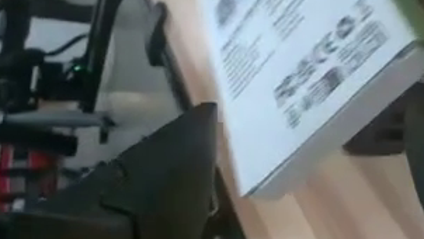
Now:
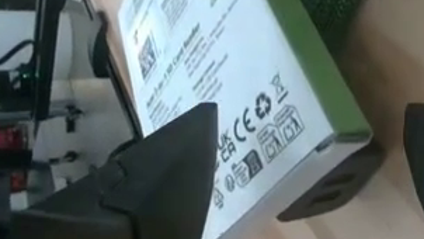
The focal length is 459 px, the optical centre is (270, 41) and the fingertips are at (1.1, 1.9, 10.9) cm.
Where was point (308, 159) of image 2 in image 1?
[388, 68]
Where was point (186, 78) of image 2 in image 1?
[266, 17]
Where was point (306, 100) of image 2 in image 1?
[390, 14]
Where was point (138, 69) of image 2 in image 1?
[213, 22]
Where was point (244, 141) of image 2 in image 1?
[325, 61]
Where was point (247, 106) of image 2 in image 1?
[330, 30]
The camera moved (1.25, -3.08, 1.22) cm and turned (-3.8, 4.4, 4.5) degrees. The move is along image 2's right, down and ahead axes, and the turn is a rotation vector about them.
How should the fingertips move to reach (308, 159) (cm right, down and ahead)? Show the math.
Same point in image 1: (388, 68)
Lens distortion: small
Corrected for the turn = (388, 68) rotated by (3.8, -4.4, -4.5) degrees = (352, 30)
Shift in y = 30 - 159 = -129 px
Pixels from centre = 30 - 41 = -11 px
Depth = (focal length × move down - pixels from centre × move ahead) / shift = (459 × (-3.08) - (-11) × 1.22) / (-129) = (-1413.72 - (-13.42)) / (-129) = -1400.3 / (-129) = 10.9 cm
Right of the camera = (x - centre x) × depth / focal length = (308 - 270) × 10.9 / 459 = 0.9 cm
Down from the camera = (y - centre y) × depth / focal length = (159 - 41) × 10.9 / 459 = 2.8 cm
Offset = (right, down, depth) - fingertips = (0.9, 2.8, 10.9) - (1.1, 1.9, 10.9) = (-0.2, 0.9, 0.0) cm
Between the fingers? yes
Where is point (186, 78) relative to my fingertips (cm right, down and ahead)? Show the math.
Same point in image 1: (266, 17)
Lens distortion: small
Corrected for the turn = (266, 17) rotated by (3.8, -4.4, -4.5) degrees = (227, -12)
Shift in y = -12 - 78 = -90 px
Pixels from centre = -12 - 41 = -53 px
Depth = (focal length × move down - pixels from centre × move ahead) / shift = (459 × (-3.08) - (-53) × 1.22) / (-90) = (-1413.72 - (-64.66)) / (-90) = -1349.06 / (-90) = 15.0 cm
Right of the camera = (x - centre x) × depth / focal length = (186 - 270) × 15.0 / 459 = -2.7 cm
Down from the camera = (y - centre y) × depth / focal length = (78 - 41) × 15.0 / 459 = 1.2 cm
Offset = (right, down, depth) - fingertips = (-2.7, 1.2, 15.0) - (1.1, 1.9, 10.9) = (-3.8, -0.7, 4.1) cm
Between the fingers? no
